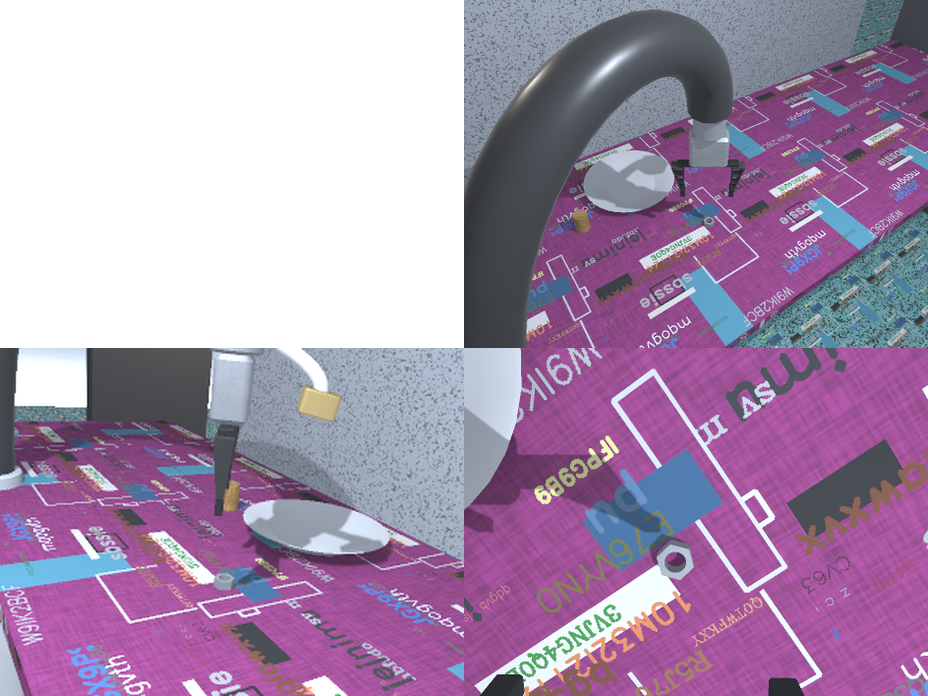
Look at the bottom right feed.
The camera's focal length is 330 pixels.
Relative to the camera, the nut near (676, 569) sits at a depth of 8 in.
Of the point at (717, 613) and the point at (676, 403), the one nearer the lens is the point at (676, 403).
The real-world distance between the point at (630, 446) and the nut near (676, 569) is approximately 3 in.
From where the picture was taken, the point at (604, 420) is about 7 in away.
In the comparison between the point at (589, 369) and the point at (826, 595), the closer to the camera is the point at (589, 369).
